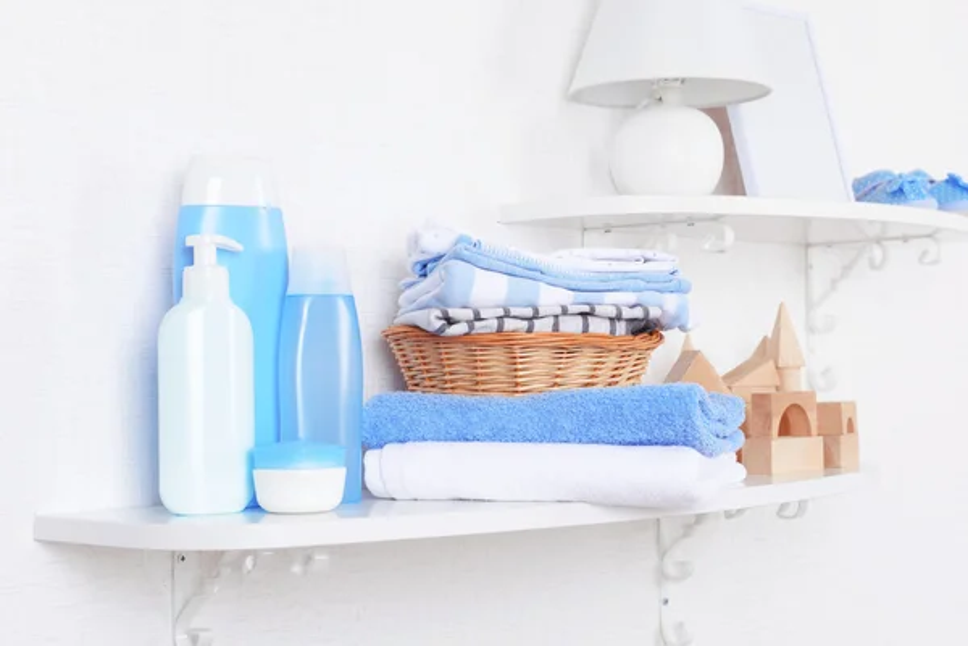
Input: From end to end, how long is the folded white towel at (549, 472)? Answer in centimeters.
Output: approx. 32 cm
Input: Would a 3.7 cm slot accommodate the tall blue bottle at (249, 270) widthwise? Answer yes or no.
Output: no
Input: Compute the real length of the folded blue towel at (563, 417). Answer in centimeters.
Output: approx. 32 cm
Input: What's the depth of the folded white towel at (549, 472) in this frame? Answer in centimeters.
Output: approx. 186 cm
